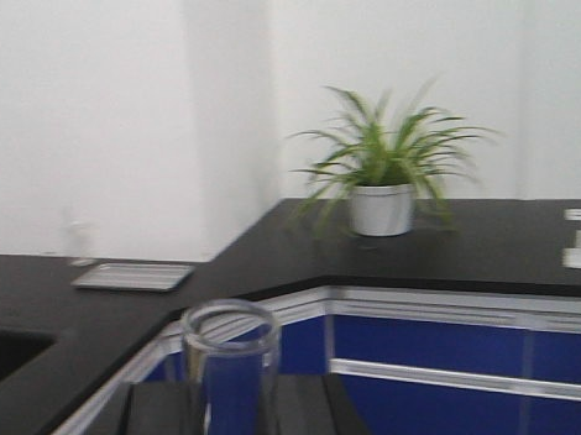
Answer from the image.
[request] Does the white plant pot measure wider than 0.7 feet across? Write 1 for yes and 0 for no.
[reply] 0
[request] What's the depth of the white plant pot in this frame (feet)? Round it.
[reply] 5 feet
